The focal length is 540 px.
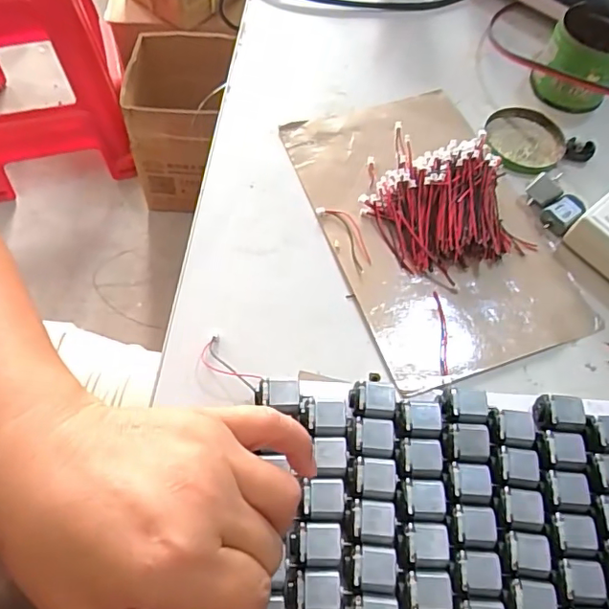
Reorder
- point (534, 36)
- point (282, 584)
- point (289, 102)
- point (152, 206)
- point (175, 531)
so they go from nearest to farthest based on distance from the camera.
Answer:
1. point (175, 531)
2. point (282, 584)
3. point (289, 102)
4. point (534, 36)
5. point (152, 206)

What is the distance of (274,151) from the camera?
37.2cm

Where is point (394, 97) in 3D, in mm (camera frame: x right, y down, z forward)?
(68, -155, 402)

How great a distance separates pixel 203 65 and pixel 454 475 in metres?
1.152

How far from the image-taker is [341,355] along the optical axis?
0.304 metres

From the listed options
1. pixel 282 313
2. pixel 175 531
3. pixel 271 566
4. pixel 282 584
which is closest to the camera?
pixel 175 531

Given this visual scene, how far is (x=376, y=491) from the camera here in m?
0.257

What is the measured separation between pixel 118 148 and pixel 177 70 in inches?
8.73

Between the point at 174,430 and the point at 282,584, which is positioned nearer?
the point at 174,430

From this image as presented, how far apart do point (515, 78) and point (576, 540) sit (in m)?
0.331

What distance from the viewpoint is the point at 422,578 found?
9.48 inches

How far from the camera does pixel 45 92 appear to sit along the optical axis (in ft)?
4.692

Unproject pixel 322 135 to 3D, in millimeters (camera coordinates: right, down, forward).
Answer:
(13, -119, 380)

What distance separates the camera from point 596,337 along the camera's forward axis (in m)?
0.318

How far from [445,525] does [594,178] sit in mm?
261

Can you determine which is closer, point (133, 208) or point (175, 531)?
point (175, 531)

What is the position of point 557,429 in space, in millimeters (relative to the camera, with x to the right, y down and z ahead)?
(131, 64, 277)

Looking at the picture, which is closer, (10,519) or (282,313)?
(10,519)

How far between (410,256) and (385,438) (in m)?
0.116

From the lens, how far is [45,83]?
4.693 ft

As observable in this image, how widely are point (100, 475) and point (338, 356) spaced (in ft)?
0.489

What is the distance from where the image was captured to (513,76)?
0.416 m

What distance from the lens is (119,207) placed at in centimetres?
128.3
